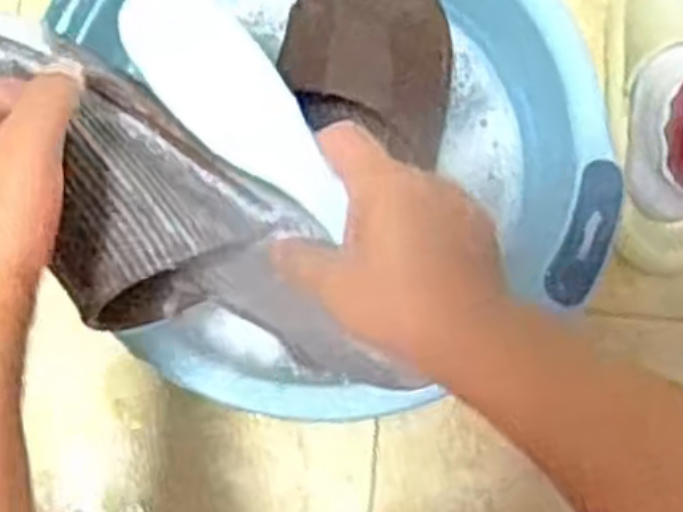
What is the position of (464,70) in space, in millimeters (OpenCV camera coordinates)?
(91, -139, 788)

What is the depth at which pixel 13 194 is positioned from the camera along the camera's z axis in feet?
1.215

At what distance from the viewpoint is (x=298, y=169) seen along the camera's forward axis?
1.601 feet

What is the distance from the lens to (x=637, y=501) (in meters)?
0.385

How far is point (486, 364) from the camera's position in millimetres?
432

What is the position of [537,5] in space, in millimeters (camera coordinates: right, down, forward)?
(131, -169, 711)

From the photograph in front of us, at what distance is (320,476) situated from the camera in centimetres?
76.9

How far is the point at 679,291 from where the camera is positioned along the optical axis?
78.6 centimetres

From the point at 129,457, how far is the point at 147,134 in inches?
14.07

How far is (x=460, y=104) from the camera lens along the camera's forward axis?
2.572 ft

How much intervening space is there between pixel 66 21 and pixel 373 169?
0.997ft

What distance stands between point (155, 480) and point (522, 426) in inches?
16.05

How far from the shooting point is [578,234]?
2.216 ft

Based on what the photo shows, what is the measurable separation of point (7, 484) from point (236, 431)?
0.438 meters

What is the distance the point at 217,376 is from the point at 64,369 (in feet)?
0.574

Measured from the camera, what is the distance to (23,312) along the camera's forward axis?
0.364 metres

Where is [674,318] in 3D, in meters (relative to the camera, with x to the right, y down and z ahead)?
(0.236, 0.043, 0.784)

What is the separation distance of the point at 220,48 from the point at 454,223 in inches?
5.31
